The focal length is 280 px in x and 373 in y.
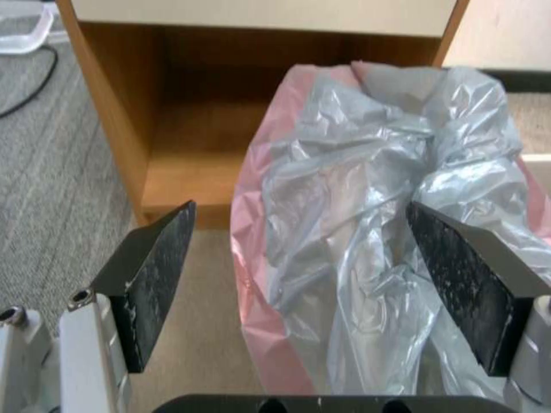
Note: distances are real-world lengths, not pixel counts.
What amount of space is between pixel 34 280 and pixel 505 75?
1.130 m

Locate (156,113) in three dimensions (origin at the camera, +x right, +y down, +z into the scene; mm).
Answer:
(-209, -122, 490)

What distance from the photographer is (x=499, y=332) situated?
7.7cm

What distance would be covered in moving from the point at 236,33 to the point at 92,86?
341mm

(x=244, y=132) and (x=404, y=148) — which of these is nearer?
(x=404, y=148)

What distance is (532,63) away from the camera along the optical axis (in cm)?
75.6

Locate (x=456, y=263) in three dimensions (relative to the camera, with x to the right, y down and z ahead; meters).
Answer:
(0.063, 0.015, 0.096)

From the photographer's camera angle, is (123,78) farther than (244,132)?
No

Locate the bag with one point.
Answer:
(355, 230)

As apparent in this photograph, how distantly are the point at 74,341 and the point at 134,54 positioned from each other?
407mm

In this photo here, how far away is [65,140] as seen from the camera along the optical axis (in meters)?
0.552

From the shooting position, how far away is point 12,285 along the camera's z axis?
0.408 metres

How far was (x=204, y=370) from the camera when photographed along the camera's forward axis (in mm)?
376

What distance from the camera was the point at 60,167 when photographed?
0.520 metres

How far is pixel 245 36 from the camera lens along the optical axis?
574 millimetres

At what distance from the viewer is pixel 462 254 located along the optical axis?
9.3cm

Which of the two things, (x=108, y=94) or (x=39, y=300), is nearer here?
(x=108, y=94)

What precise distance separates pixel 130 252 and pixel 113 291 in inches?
0.63
